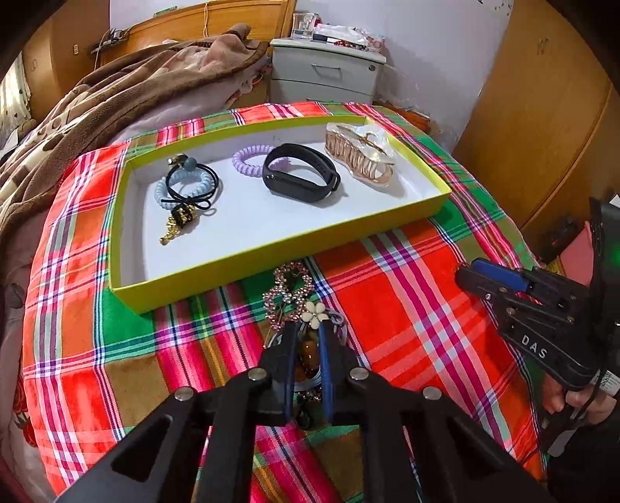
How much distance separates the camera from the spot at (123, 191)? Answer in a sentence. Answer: In camera coordinates, the spot at (123, 191) has a depth of 0.152 meters.
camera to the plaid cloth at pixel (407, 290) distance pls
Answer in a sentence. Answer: The depth of the plaid cloth at pixel (407, 290) is 0.164 meters.
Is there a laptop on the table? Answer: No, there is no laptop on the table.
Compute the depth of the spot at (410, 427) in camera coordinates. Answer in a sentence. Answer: The spot at (410, 427) sits 0.062 meters from the camera.
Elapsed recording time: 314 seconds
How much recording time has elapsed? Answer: The elapsed recording time is 314 seconds.
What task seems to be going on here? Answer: Sorting hair ties and accessories into a tray
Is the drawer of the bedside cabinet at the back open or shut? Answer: The drawer is shut.
